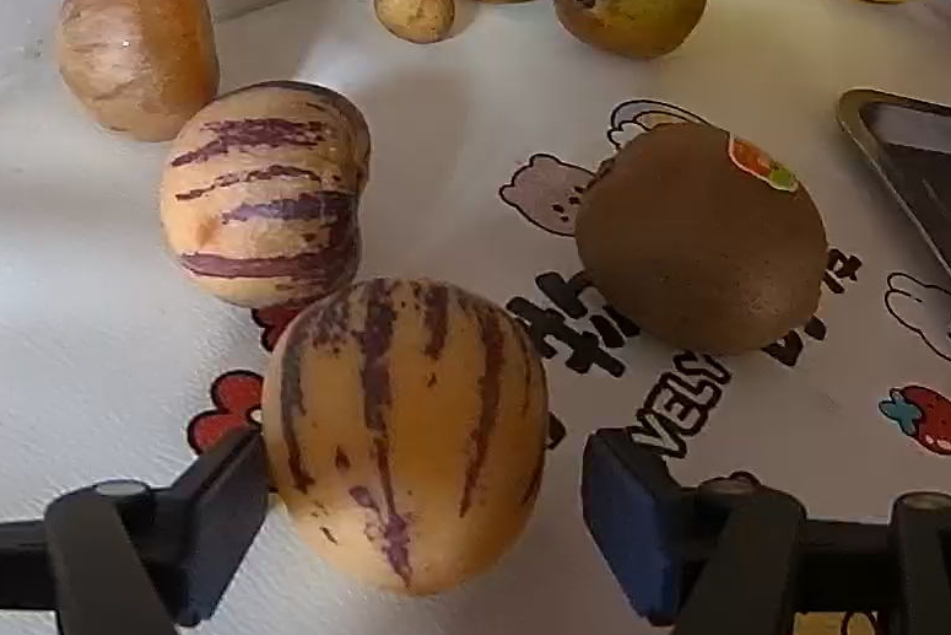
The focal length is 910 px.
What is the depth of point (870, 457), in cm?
20.7
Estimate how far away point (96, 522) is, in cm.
8.9
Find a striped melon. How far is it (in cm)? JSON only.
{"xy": [269, 170], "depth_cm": 17.7}
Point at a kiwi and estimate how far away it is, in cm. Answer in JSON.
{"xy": [706, 247], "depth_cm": 20.1}
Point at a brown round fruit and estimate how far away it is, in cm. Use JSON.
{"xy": [133, 37], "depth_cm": 21.6}
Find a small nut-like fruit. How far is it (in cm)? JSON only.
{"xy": [412, 4], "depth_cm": 31.1}
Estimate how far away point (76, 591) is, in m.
0.075
